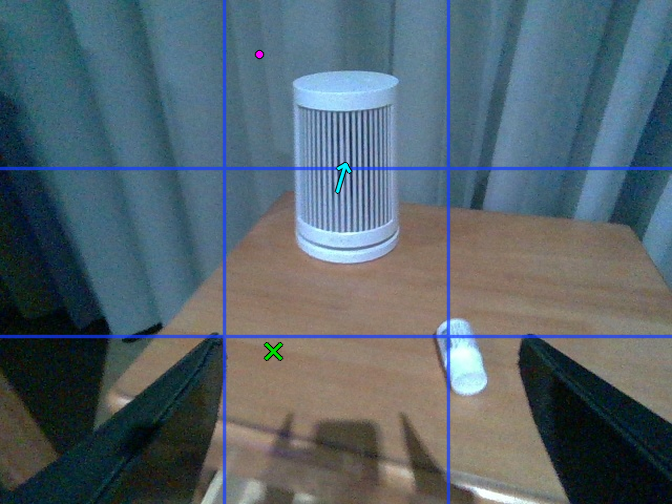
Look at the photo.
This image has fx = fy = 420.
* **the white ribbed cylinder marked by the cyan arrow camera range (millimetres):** 419
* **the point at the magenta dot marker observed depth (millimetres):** 617
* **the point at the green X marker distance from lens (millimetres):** 362
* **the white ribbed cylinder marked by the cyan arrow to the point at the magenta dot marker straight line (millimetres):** 313
